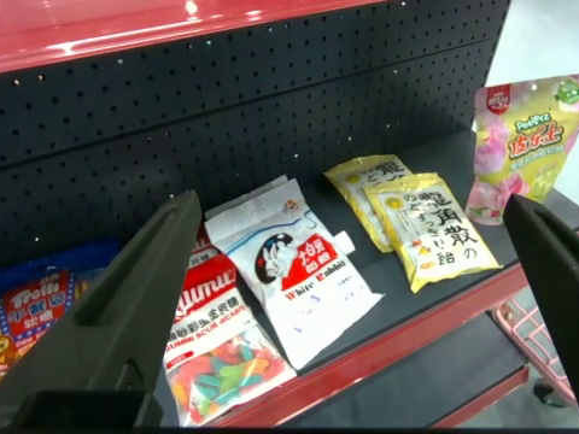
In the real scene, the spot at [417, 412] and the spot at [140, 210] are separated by 652 mm, point to point.
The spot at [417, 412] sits 775 mm from the camera.
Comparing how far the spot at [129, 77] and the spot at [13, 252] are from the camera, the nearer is the spot at [129, 77].
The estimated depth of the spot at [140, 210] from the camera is 567 mm.
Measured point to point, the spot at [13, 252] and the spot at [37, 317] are 103 mm apart.
